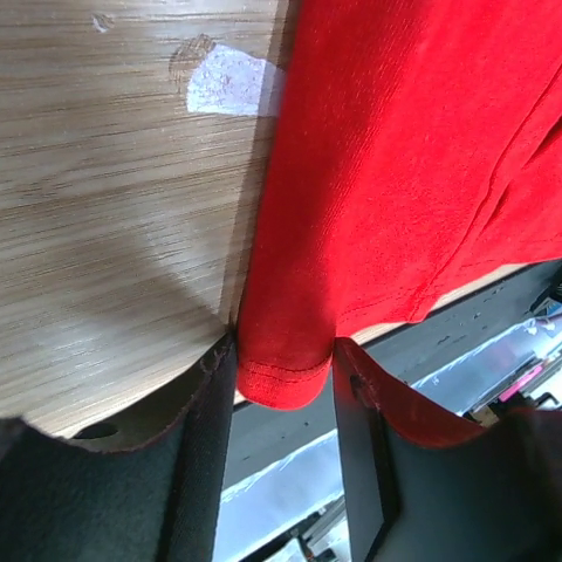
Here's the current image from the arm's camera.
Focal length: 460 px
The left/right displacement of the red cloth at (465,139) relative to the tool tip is 51mm right.
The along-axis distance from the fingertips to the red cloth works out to 30mm.
